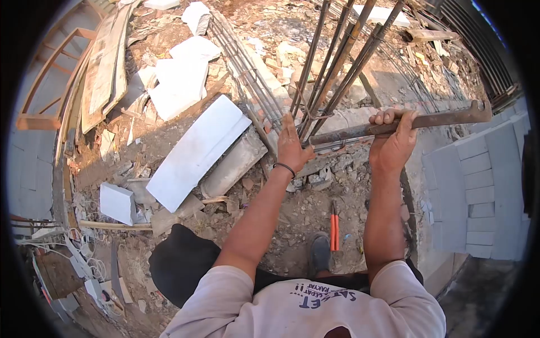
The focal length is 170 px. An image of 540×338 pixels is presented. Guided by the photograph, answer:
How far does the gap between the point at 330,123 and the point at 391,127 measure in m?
0.419

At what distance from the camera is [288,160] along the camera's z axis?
1.456ft

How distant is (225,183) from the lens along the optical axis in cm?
79.9

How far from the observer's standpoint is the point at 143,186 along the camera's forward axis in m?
0.805

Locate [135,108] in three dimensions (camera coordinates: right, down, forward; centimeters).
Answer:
(-77.3, -36.9, 69.1)

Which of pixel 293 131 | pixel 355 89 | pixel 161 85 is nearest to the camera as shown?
pixel 293 131

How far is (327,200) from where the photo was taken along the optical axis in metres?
0.732

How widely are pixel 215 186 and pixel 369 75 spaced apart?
108.8cm

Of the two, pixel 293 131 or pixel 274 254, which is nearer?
pixel 293 131

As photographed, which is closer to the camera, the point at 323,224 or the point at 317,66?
the point at 323,224

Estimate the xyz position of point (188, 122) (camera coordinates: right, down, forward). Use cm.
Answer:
(-42.8, -26.0, 77.7)

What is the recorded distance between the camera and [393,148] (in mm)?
221

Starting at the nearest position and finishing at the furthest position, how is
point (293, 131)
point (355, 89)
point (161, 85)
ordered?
point (293, 131)
point (161, 85)
point (355, 89)

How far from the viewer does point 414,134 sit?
0.703 ft

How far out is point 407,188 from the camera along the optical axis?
703 mm

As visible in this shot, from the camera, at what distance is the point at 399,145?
0.215m

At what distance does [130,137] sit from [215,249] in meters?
0.874

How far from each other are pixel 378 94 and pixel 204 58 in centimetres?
96.8

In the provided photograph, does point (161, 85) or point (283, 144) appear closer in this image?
point (283, 144)

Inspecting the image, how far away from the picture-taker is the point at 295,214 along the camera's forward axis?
0.722 meters

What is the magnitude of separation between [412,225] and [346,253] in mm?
438

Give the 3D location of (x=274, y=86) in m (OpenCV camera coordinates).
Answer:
(0.009, -0.378, 0.684)

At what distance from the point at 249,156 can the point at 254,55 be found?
0.521 m
